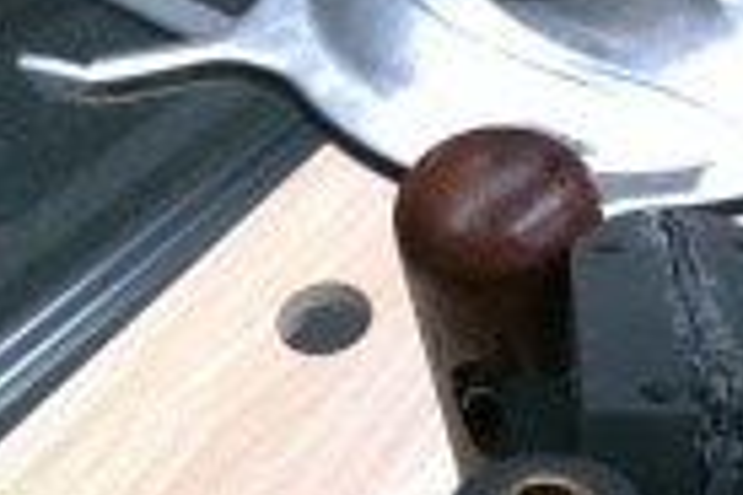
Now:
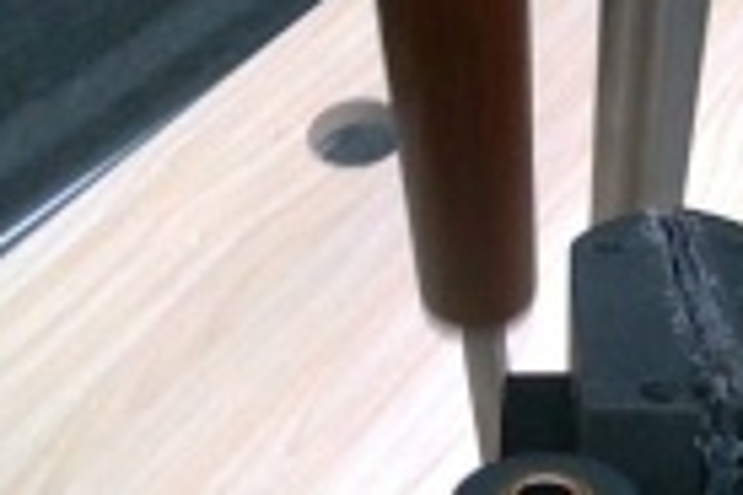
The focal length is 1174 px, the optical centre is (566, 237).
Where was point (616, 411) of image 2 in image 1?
on the gripper
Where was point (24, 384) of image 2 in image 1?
out of view
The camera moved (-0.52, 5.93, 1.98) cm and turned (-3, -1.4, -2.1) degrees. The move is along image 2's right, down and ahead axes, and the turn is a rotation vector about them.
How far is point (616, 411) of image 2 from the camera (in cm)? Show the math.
Match in image 1: it moves with the camera, so can't triangulate
Estimated depth ≈ 8.2 cm
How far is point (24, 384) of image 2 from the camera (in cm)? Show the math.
Match in image 1: out of view, so can't triangulate
Estimated depth ≈ 49.9 cm
